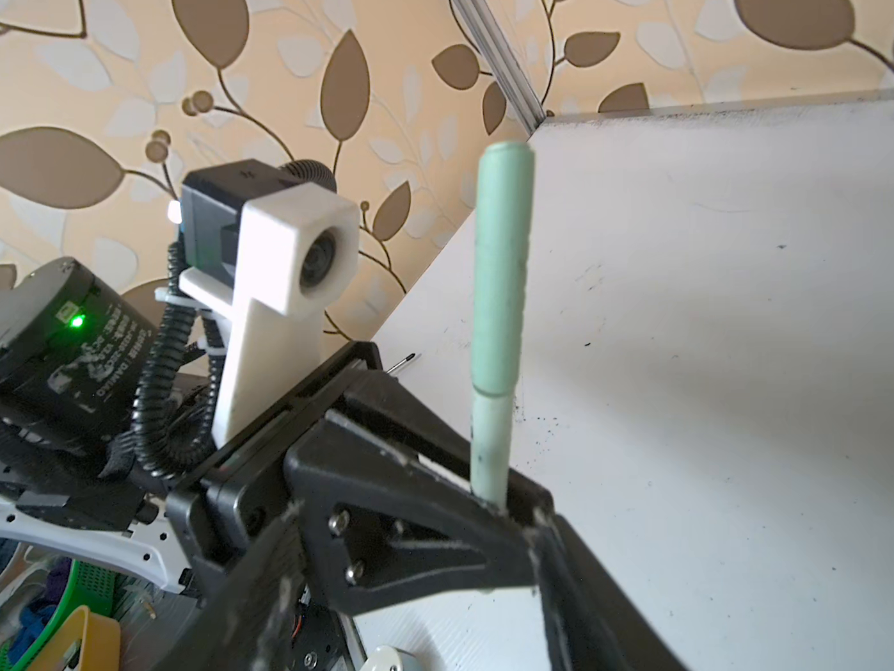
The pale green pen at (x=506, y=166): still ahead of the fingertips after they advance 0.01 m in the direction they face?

yes

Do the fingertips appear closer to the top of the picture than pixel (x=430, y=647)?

yes

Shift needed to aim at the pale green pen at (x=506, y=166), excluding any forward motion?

right: 0.020 m; up: 0.070 m

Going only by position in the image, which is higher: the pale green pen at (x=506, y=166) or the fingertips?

the pale green pen at (x=506, y=166)

